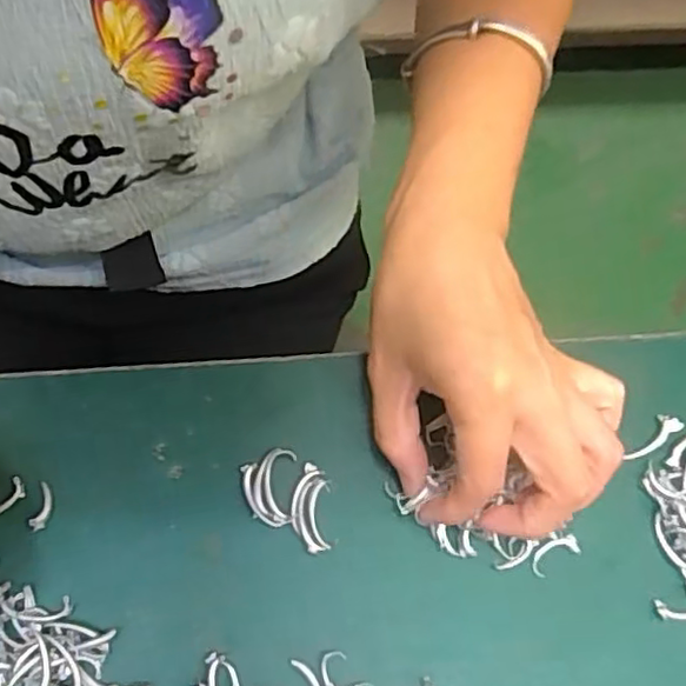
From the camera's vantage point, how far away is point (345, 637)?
294 mm

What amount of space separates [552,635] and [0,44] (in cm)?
30.3

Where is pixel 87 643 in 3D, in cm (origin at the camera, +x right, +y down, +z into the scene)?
(-10.6, 12.4, 26.7)

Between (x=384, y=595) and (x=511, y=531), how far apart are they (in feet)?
0.20

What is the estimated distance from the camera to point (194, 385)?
31.1cm

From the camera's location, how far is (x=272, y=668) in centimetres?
28.4

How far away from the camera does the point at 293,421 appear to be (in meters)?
0.31

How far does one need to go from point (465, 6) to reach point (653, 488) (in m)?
0.23

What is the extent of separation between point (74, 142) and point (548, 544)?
25.0 centimetres

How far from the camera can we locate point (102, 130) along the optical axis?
245 mm

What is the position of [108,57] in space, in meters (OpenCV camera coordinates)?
(-0.073, -0.084, 0.219)

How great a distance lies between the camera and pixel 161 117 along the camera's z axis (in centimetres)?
24.3

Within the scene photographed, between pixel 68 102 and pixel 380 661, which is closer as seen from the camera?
pixel 68 102

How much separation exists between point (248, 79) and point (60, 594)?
0.21 metres

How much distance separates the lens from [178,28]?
216 mm

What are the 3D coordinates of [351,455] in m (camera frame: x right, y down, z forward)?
(0.000, 0.051, 0.314)

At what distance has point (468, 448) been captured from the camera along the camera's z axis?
272mm

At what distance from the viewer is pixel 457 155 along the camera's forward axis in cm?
31.3

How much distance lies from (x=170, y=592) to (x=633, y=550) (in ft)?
0.66
